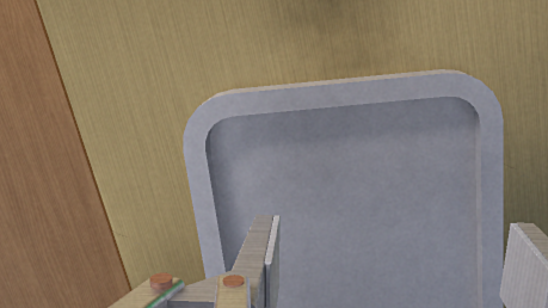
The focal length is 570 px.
- How far ahead of the fingertips is the tray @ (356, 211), measured along the gripper's pointing direction?
Options: 3 cm | 21 cm | 5 cm | 10 cm
- 5 cm
- Fingertips: closer than 10 cm to point (209, 220)?
Options: Yes | No
- Yes
- From the jaws, how far left or right is point (223, 229)?
Options: 6 cm to the right | 6 cm to the left
- 6 cm to the left
- how far in front of the tool tip is point (223, 229), along the approach
Options: 21 cm | 10 cm | 44 cm | 5 cm
- 5 cm
